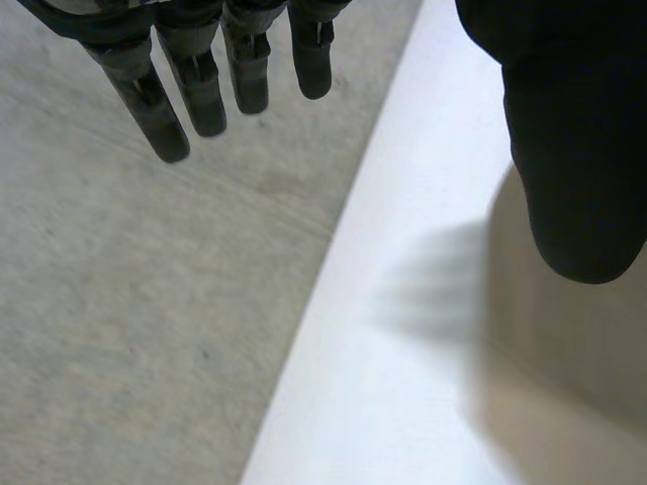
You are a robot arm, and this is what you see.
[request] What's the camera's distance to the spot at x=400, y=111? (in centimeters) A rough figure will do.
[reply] That's 50 cm.
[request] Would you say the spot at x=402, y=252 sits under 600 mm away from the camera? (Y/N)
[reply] Y.
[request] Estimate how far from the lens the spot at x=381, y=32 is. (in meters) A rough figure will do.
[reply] Approximately 0.61 m.
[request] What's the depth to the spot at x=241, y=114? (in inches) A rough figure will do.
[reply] 21 in, roughly.
